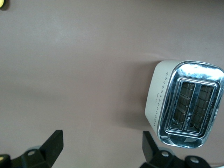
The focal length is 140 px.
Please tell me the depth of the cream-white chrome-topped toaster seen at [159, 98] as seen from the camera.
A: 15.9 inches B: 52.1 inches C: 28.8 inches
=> A: 15.9 inches
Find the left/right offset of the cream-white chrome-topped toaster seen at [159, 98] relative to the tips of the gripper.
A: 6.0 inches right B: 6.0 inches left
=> A: 6.0 inches right
